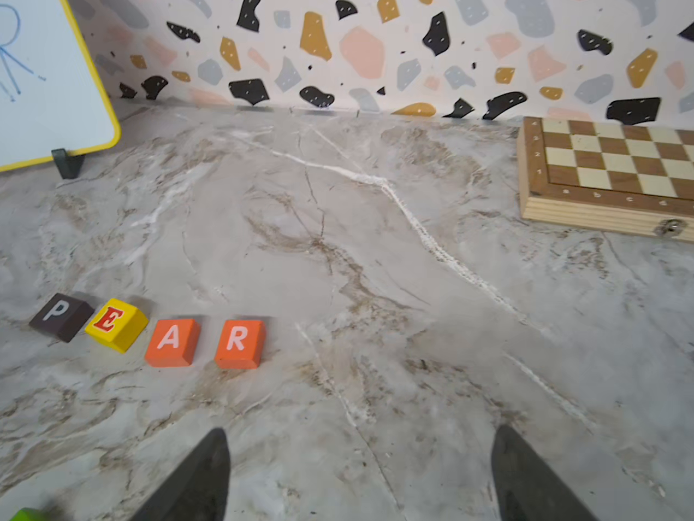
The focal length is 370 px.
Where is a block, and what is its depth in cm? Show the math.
Position in the image: (116, 324)
Edges: (99, 311), (135, 339)
Size in the image = √((135 - 99)² + (339 - 311)²) = 46 px
Actual size ≈ 3.4 cm
Depth = focal length · actual size / size in the image = 370 · 3.4 / 46 = 27.3 cm
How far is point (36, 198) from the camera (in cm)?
40.4
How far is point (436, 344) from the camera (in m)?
0.277
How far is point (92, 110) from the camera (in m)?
0.408
